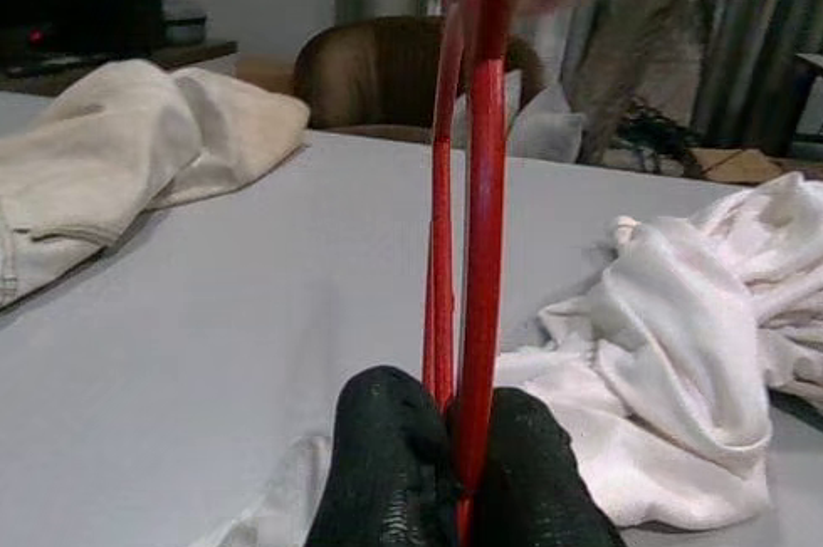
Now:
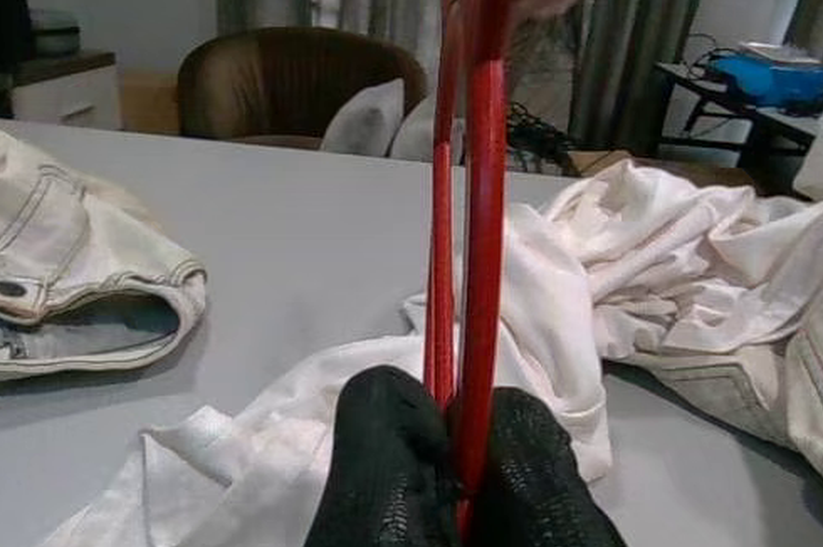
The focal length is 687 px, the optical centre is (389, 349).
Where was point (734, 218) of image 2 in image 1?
out of view
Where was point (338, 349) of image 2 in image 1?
hidden
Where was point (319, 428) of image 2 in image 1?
hidden
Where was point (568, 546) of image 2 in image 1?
on the gripper
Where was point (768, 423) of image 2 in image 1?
out of view
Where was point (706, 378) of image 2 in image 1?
out of view
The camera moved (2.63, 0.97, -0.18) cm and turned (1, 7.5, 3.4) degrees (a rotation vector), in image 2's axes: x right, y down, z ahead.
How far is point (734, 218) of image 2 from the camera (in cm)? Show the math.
Same point in image 1: out of view, so can't triangulate
Depth by eye ~ 38.0 cm
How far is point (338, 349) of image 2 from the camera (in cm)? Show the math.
Same point in image 1: hidden, so can't triangulate
Depth by eye ~ 33.9 cm
